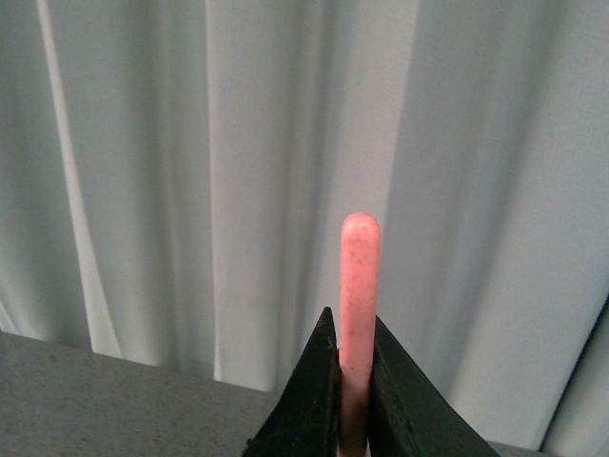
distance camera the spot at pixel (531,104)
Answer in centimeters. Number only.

33.1

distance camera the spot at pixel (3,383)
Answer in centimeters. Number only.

49.7

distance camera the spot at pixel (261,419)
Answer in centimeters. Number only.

47.4

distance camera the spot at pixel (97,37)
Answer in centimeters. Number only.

36.4

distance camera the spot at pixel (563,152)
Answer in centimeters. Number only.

32.8

